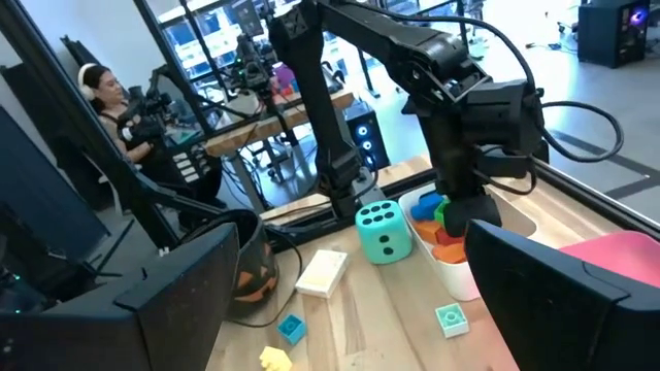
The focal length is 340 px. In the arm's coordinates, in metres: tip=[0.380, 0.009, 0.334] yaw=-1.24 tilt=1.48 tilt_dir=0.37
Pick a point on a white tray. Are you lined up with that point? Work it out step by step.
White tray: at (455, 273)
Where the gripper would land if it went straight down: below the image
Gap right in the image: about 0.057 m
Gap up in the image: about 0.253 m
Image right, in the arm's axes = (cos(yaw), sin(yaw)) = (cos(-1.24), sin(-1.24)) = (0.325, -0.946)
Image up, in the arm's axes = (-sin(yaw), cos(yaw)) = (0.946, 0.325)
Move = gap right * image right + gap up * image up = 0.057 * (0.325, -0.946) + 0.253 * (0.946, 0.325) = (0.258, 0.028) m
Target = tip + move = (0.380, 0.009) + (0.258, 0.028) = (0.638, 0.037) m
Distance to move = sqrt(0.258^2 + 0.028^2) = 0.260 m
Lined up (within 0.02 m)? 0.260 >= 0.02, so no
